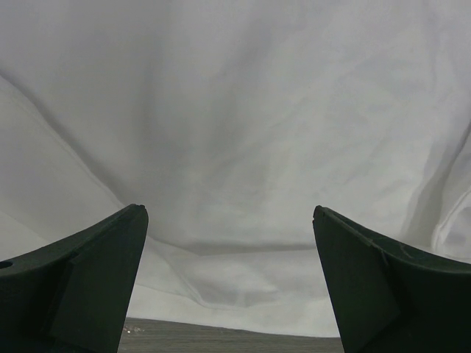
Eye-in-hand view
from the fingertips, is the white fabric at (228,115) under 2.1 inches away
no
